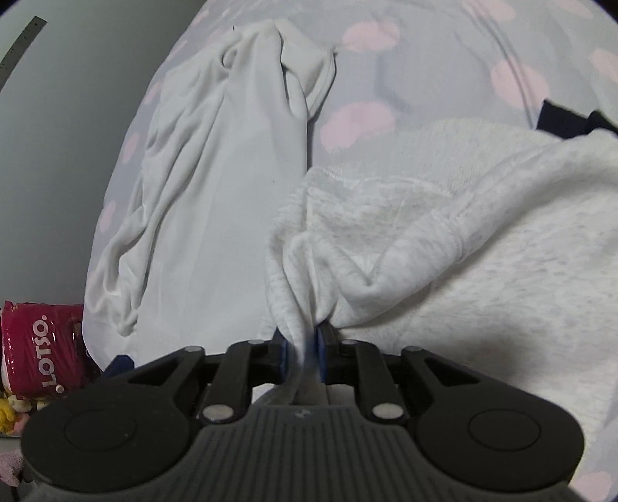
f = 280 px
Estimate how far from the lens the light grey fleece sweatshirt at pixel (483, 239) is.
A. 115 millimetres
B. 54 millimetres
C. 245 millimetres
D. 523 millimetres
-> A.
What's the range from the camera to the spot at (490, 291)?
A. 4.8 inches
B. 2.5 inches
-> A.
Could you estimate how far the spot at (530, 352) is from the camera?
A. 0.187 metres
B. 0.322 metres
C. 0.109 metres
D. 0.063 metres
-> C.
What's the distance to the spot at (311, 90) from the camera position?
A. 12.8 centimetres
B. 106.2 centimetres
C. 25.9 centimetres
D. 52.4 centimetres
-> C.
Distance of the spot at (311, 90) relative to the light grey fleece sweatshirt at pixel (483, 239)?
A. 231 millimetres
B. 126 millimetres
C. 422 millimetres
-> A.
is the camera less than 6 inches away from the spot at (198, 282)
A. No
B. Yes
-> A.
